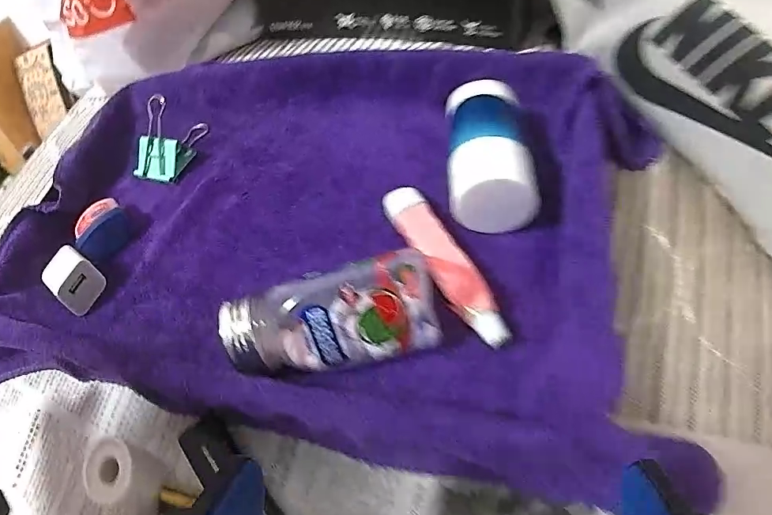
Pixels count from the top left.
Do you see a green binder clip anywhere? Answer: Yes.
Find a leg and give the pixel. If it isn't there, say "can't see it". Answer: can't see it
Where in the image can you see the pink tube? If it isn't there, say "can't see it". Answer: <445, 259>
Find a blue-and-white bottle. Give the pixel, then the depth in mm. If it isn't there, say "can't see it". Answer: <490, 157>, 193 mm
